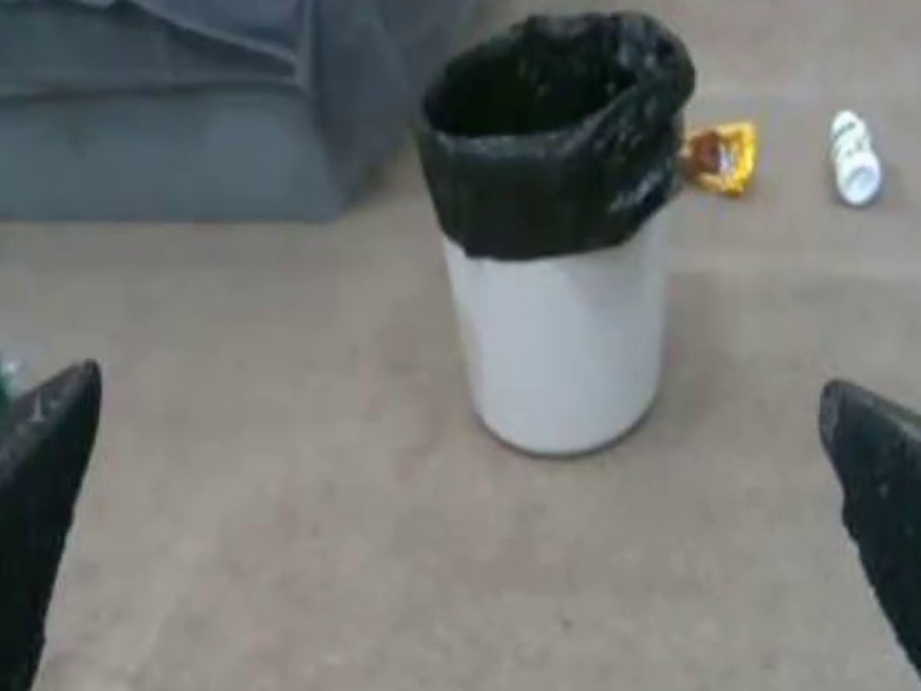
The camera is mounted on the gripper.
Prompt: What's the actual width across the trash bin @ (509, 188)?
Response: 20.1 centimeters

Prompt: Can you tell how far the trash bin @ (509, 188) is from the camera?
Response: 71.2 centimeters

